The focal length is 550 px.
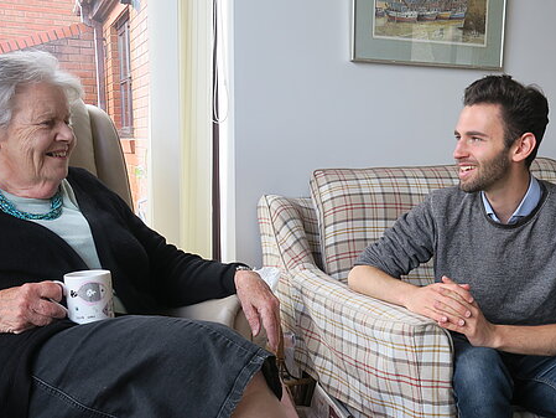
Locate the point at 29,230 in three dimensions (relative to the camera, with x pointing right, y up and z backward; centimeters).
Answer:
(-54, -5, -117)

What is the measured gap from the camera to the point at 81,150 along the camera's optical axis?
5.08ft

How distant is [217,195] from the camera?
2179 mm

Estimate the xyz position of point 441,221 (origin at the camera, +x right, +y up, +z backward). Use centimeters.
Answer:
(41, -3, -140)

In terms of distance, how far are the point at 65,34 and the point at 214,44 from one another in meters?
0.64

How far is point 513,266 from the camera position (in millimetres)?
1341

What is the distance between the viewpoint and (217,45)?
2.00 meters

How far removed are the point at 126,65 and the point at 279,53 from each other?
0.69 metres

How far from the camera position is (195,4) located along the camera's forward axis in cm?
206

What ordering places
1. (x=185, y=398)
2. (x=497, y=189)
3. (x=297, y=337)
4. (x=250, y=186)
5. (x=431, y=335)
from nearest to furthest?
(x=185, y=398) → (x=431, y=335) → (x=497, y=189) → (x=297, y=337) → (x=250, y=186)

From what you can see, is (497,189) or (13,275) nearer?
(13,275)

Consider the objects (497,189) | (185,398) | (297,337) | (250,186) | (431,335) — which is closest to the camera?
(185,398)

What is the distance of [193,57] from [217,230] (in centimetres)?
68

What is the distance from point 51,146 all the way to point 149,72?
899mm

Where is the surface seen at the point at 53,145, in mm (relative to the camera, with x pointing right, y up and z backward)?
(-511, 144, -1230)

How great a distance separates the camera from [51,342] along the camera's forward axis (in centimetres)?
97

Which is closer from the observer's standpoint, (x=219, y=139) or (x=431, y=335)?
(x=431, y=335)

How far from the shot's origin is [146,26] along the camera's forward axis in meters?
2.06

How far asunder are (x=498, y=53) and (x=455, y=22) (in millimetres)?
258

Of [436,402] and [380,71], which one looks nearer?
[436,402]

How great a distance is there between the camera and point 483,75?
228 centimetres

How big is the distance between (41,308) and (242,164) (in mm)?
1042

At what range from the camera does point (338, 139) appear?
208 centimetres
